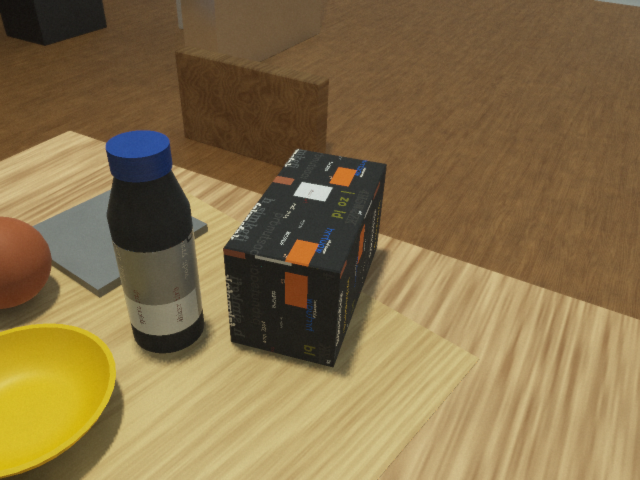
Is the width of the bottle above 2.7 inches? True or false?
False.
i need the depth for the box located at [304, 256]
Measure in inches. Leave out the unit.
11.4
